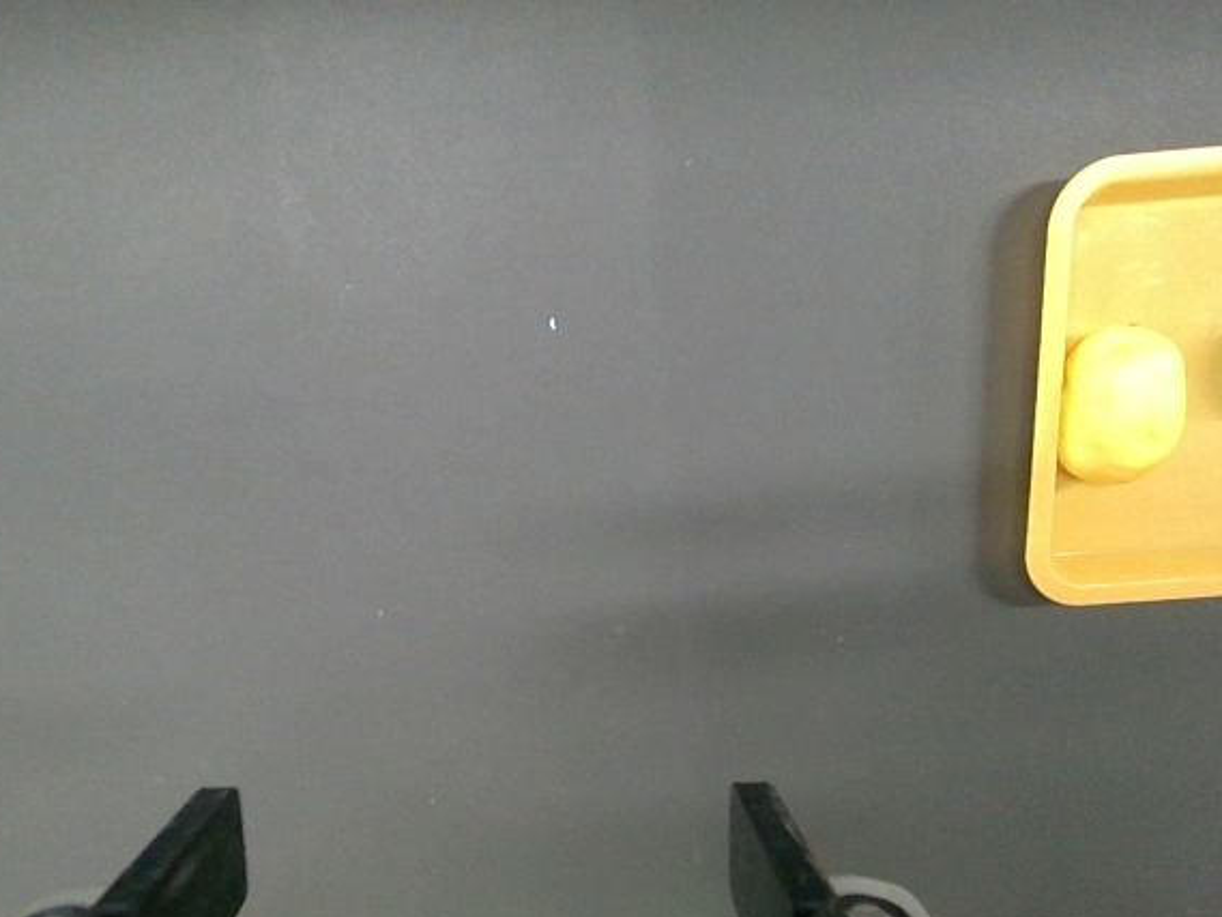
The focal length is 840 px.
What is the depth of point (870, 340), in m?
0.506
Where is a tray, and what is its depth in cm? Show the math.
Pixel: (1132, 241)
Opposite edges: (1124, 155), (1124, 600)
Size in pixels = 600 − 155 = 445 px
Actual size ≈ 26.0 cm
Depth = focal length × actual size / size in pixels = 840 × 26.0 / 445 = 49.1 cm
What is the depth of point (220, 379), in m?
0.518
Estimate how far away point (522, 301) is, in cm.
50.4
